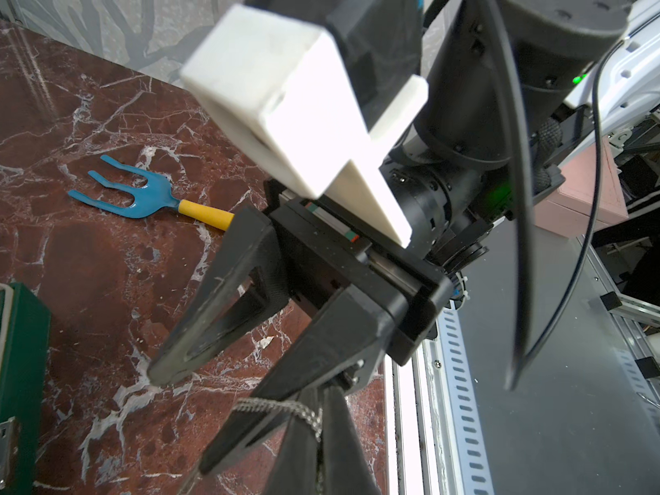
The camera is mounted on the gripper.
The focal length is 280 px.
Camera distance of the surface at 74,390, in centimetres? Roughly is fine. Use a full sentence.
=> Measured from the camera, the surface at 74,390 is 24 cm away.
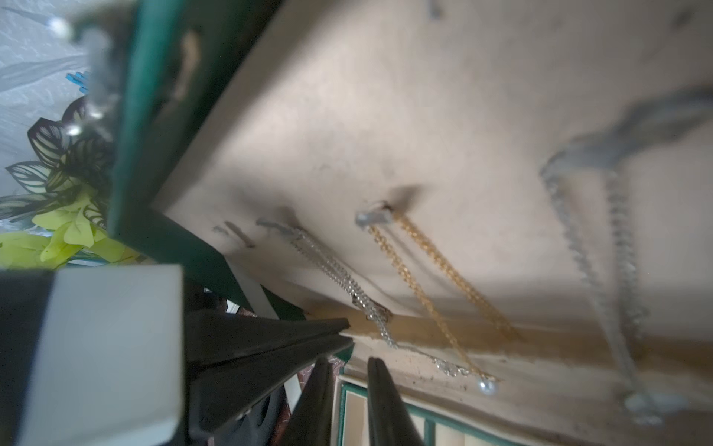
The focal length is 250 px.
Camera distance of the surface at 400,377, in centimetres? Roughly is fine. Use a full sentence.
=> Measured from the camera, the surface at 400,377 is 16 cm away.
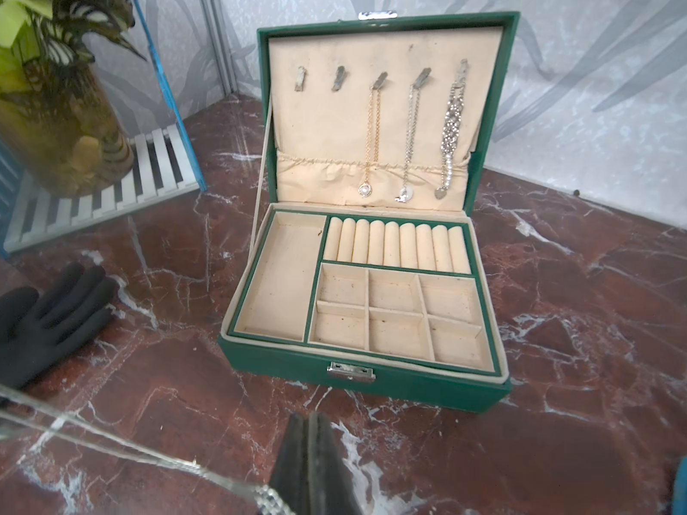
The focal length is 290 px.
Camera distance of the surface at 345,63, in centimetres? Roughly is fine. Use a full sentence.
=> Measured from the camera, the surface at 345,63 is 30 cm away.
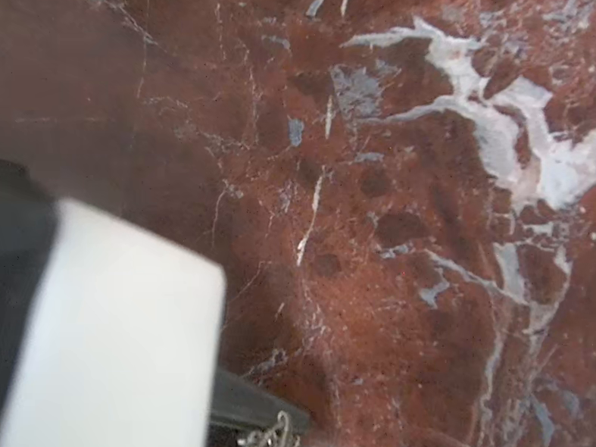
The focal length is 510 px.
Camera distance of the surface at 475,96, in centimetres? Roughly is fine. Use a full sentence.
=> Measured from the camera, the surface at 475,96 is 16 cm away.
